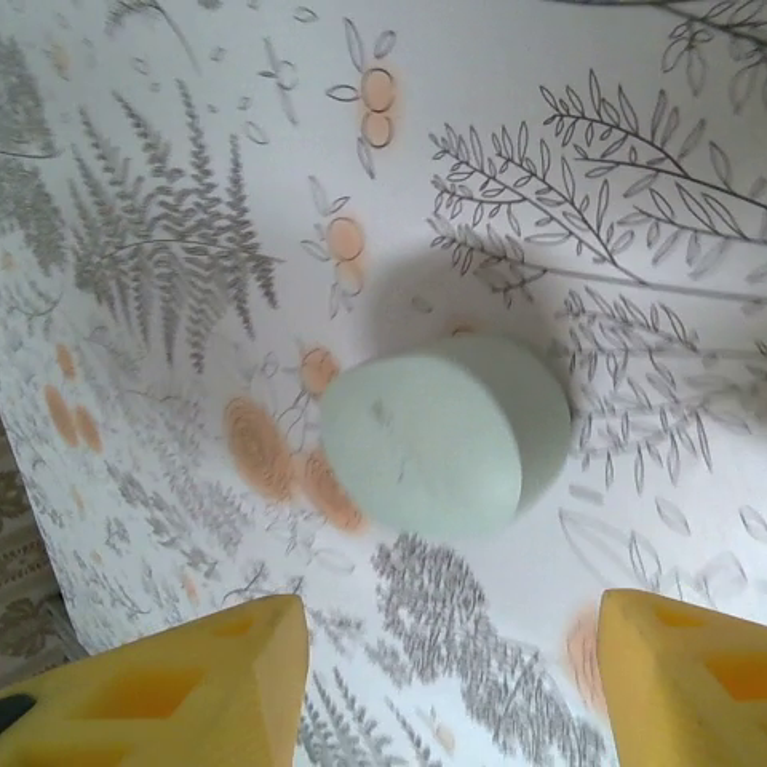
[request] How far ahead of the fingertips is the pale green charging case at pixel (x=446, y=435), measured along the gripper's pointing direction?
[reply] 35 millimeters
